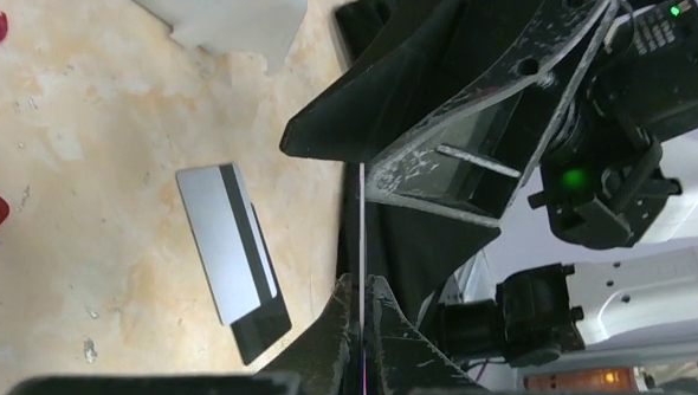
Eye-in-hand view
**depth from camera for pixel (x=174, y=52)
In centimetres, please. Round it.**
29 centimetres

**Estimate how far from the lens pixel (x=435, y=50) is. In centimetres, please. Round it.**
23 centimetres

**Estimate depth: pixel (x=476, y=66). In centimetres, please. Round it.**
23 centimetres

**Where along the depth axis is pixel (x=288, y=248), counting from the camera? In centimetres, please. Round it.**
35 centimetres

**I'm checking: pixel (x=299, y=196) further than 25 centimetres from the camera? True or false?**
True

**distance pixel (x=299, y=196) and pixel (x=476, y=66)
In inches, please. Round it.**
7 inches

